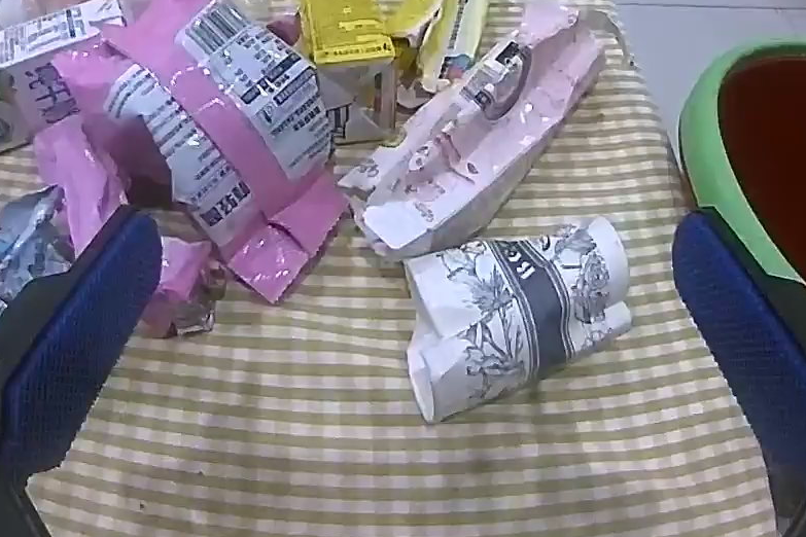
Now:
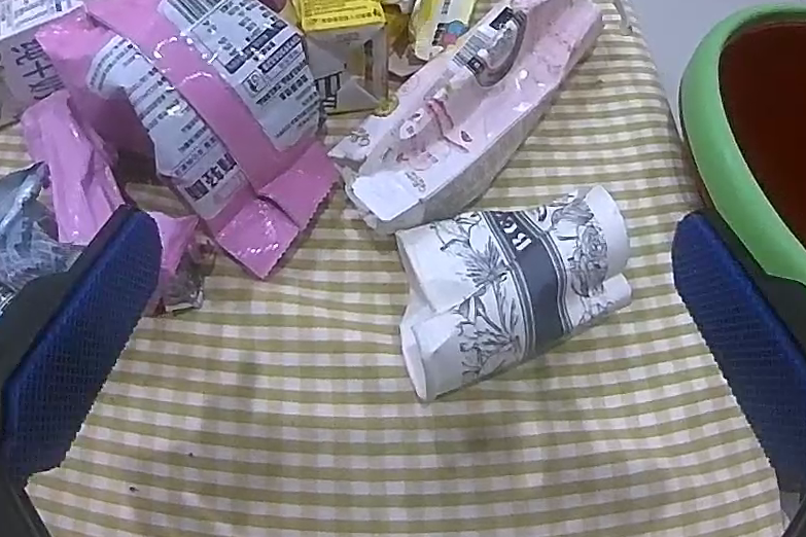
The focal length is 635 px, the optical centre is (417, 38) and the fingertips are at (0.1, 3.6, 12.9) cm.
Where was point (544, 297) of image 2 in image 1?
[548, 324]
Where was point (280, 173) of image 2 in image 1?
[291, 201]
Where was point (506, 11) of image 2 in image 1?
[512, 46]
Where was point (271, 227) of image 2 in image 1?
[281, 254]
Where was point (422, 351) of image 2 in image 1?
[431, 374]
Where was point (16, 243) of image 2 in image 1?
[29, 264]
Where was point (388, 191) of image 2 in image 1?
[397, 221]
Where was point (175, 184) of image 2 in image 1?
[190, 211]
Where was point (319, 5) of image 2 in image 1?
[330, 38]
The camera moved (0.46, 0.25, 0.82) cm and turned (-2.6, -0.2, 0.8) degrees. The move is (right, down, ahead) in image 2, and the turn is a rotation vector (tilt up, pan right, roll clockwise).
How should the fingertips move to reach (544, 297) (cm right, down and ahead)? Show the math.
In image 1: (548, 324)
Lens distortion: too large to triangulate
Estimated depth ≈ 19.1 cm
Right of the camera ≈ 4.1 cm
Down from the camera ≈ 8.4 cm
From the fingertips = (right, down, depth) - fingertips = (4.1, 8.4, 19.1) - (0.1, 3.6, 12.9) = (4.0, 4.8, 6.2) cm
Between the fingers? no
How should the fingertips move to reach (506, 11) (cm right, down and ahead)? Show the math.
In image 1: (512, 46)
Lens distortion: small
Without the rotation = (512, 46) rotated by (2.6, 0.2, -0.8) degrees = (514, 16)
Disparity in x = 514 - 506 = 8 px, too small to triangulate
Estimated depth ≈ 33.1 cm
Right of the camera = (x - centre x) × depth / focal length = (506 - 417) × 33.1 / 635 = 4.6 cm
Down from the camera = (y - centre y) × depth / focal length = (11 - 38) × 33.1 / 635 = -1.4 cm
From the fingertips = (right, down, depth) - fingertips = (4.6, -1.4, 33.1) - (0.1, 3.6, 12.9) = (4.5, -5.0, 20.2) cm
Between the fingers? no
